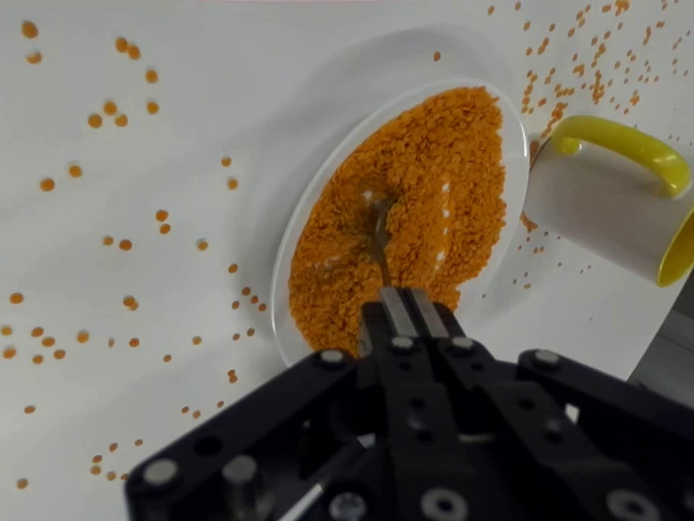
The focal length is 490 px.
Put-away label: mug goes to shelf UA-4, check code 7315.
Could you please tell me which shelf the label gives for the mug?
Shelf UA-4.
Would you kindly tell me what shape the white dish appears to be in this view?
It appears oval in this view.
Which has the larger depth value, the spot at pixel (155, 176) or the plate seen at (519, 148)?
The plate seen at (519, 148)
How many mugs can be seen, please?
Just one mug.
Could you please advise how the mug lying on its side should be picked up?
Grip it gently by its handle and lift it slowly so that it doesn't knock the nearby dish.
